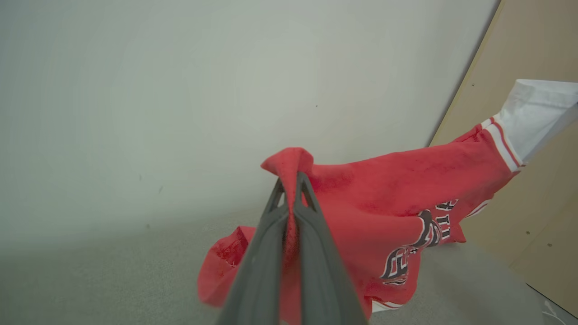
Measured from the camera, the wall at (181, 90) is 36.4 cm away.
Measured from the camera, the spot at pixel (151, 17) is 29.8 cm away.
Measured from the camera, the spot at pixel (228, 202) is 53.1 cm away.
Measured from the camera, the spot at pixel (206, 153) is 44.0 cm away.
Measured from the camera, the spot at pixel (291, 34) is 43.3 cm away.
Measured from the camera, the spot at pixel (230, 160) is 48.3 cm away.
